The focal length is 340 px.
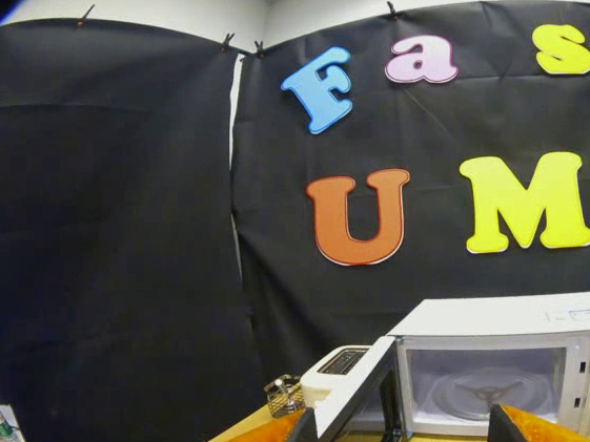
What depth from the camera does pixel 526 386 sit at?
0.45 meters

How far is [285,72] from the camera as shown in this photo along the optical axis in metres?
1.15

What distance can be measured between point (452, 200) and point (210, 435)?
111.9cm

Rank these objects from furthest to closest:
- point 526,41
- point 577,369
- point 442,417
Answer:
1. point 526,41
2. point 442,417
3. point 577,369

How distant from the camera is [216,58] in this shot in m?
1.14

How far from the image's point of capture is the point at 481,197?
0.80 meters

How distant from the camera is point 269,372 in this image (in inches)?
41.65

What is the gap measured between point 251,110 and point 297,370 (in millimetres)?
1030

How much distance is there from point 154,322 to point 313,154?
29.28 inches

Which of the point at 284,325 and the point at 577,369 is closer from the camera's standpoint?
the point at 577,369

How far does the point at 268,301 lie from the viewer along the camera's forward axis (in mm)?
1066

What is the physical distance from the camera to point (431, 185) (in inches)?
34.40

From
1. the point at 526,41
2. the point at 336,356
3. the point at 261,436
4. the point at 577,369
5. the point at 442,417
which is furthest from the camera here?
the point at 526,41

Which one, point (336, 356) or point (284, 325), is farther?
point (284, 325)

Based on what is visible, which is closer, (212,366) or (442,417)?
(442,417)

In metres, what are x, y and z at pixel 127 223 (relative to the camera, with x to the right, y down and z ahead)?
(-0.493, -0.013, 0.892)

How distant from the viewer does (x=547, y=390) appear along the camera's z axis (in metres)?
0.41

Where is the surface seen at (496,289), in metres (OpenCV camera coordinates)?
(0.524, 0.198, 0.745)

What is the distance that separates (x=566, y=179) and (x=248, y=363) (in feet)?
3.83

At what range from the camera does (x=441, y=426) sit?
1.448 ft

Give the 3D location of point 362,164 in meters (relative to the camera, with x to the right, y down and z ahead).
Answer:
(0.192, -0.194, 0.979)

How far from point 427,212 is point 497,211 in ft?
0.64

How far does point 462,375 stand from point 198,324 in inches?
29.86
